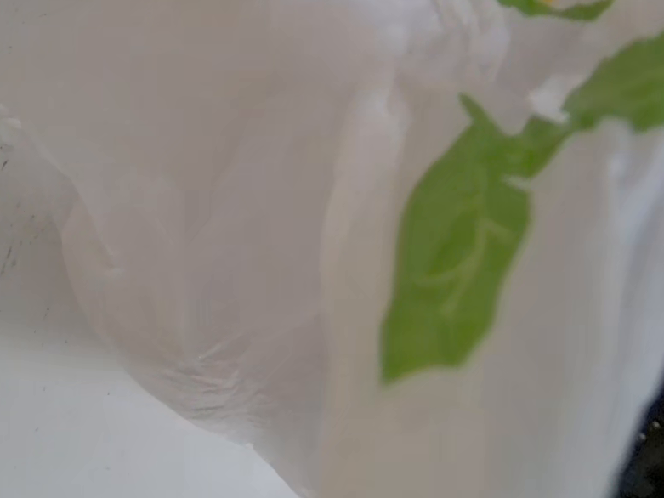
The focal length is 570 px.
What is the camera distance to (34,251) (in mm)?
275

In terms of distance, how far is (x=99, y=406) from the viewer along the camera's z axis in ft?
0.870

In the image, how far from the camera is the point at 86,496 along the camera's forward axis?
25.0 cm

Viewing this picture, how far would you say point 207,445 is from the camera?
11.05 inches

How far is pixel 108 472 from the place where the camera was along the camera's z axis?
258mm

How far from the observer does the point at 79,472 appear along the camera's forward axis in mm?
252

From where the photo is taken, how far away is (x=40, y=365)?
26.0 cm
